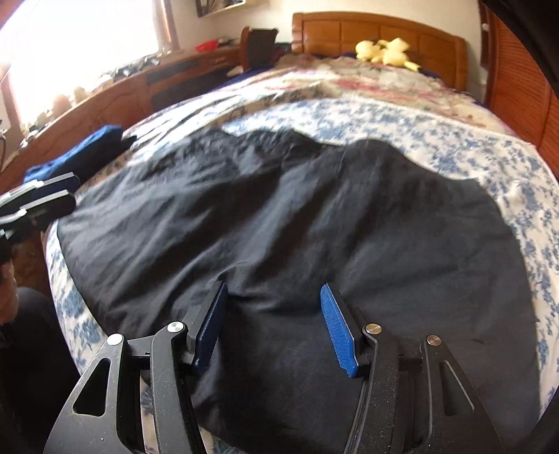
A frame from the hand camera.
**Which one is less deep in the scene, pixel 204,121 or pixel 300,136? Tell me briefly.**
Closer: pixel 300,136

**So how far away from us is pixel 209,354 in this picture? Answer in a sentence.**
It's roughly 7.6 centimetres from the lens.

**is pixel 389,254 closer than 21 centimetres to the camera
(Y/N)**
Y

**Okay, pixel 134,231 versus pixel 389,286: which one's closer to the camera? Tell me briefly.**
Pixel 389,286, I think.

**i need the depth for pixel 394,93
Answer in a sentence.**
It's roughly 64.5 centimetres from the lens.

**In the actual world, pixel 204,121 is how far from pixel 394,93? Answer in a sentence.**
That's roughly 75.4 centimetres.

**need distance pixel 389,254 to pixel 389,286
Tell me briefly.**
2.4 centimetres or so.

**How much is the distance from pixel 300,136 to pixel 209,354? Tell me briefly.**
Roughly 29.5 centimetres.

